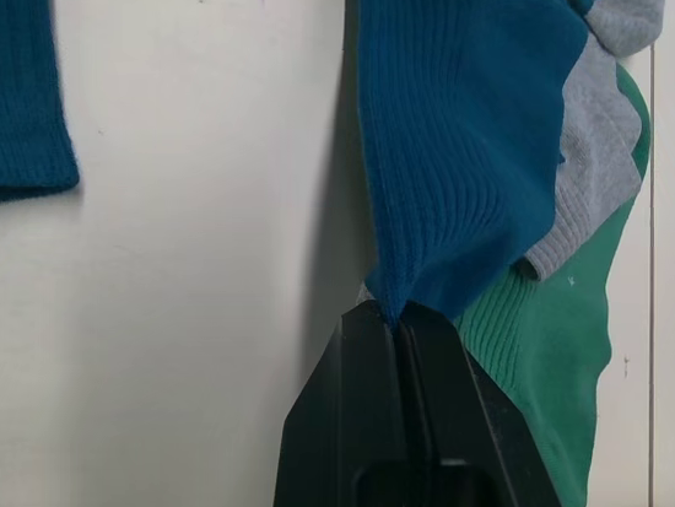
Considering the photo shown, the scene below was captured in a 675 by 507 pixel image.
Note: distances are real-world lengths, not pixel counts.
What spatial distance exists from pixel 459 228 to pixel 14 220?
10.3 centimetres

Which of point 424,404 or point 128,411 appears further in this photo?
point 128,411

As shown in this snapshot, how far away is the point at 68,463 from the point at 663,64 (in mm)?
327

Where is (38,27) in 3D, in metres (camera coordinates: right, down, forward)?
(-0.068, -0.051, 0.110)

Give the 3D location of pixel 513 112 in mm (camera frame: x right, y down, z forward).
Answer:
(59, -47, 159)

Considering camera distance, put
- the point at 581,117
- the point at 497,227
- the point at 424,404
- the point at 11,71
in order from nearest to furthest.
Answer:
1. the point at 424,404
2. the point at 11,71
3. the point at 497,227
4. the point at 581,117

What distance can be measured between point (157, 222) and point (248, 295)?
0.031 meters

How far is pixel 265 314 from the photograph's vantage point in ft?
0.448

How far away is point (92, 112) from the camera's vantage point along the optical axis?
11.8cm

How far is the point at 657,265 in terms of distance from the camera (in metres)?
0.247

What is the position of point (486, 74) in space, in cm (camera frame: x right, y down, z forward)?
(5.0, -5.9, 15.9)

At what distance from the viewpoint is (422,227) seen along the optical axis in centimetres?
11.0

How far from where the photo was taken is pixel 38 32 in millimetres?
110

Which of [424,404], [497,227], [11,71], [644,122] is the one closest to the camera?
[424,404]

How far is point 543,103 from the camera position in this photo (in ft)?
0.536

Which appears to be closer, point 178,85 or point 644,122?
point 178,85

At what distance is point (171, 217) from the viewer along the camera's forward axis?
0.411ft

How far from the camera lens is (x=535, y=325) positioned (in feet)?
0.597

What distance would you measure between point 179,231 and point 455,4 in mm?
115

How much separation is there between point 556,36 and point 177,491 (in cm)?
19.0

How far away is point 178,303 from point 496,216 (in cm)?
8.6

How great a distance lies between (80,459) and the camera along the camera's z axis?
111 mm
